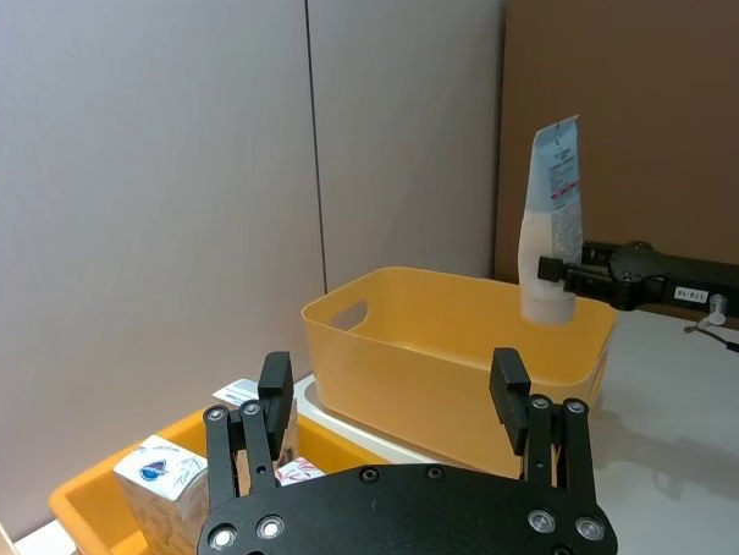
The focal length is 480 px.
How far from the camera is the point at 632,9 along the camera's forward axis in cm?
67.5

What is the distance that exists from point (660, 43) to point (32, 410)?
2.807 feet

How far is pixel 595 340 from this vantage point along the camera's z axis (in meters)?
0.515

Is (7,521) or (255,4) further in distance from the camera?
(255,4)

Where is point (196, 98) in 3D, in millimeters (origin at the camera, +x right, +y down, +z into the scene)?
(-158, -163, 437)

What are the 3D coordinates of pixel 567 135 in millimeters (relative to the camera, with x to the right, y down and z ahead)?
(154, -111, 369)

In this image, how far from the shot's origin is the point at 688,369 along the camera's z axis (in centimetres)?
61.5

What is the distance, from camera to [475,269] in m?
0.939

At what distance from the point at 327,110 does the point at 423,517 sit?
0.512m

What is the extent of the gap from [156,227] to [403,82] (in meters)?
0.395

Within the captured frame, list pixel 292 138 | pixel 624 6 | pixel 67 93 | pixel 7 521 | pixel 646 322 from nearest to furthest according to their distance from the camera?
1. pixel 67 93
2. pixel 7 521
3. pixel 292 138
4. pixel 624 6
5. pixel 646 322

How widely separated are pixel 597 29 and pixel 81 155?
2.352 feet

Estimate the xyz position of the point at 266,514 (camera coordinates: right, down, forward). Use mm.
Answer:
(-27, 63, 127)

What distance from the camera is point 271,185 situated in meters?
0.522

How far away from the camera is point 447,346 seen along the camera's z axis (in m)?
0.643

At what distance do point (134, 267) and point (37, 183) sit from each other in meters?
0.100

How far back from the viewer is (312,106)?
0.545 m

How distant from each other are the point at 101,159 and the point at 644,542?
533 millimetres

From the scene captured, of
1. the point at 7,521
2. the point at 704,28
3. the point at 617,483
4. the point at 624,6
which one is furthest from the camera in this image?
the point at 624,6

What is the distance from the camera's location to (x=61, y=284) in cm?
38.3

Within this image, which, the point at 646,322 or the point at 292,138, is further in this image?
the point at 646,322

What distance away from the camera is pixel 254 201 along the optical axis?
509 millimetres

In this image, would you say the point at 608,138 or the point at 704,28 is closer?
the point at 704,28
